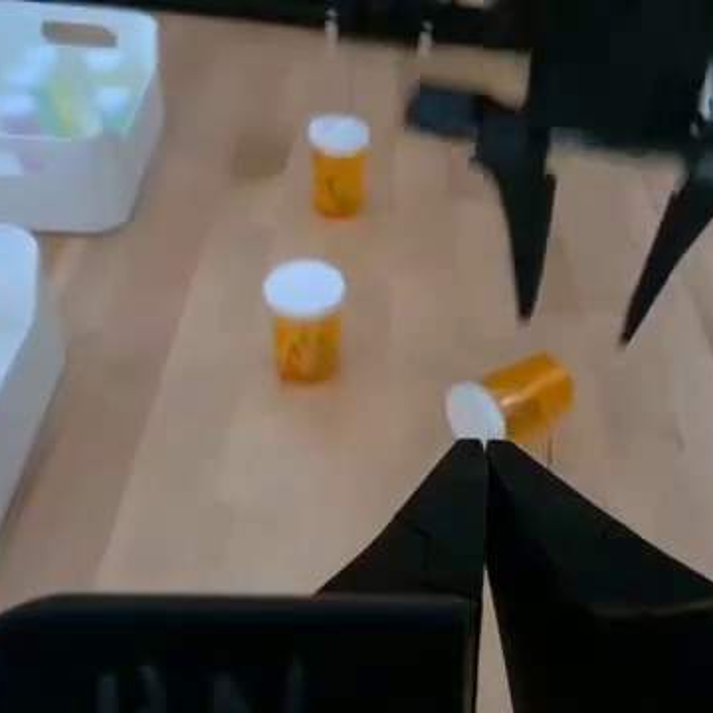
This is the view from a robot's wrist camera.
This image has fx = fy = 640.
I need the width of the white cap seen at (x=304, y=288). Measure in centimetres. Roughly 4.4 cm.
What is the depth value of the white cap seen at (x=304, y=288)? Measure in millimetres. The camera is 366 mm from the white cap seen at (x=304, y=288).
